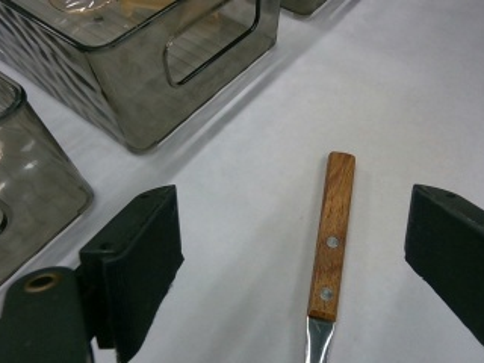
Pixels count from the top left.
From the image, the width of the wooden handle is estimated at 1.4 cm.
As far as I can tell, the wooden handle is 19.1 cm from the camera.
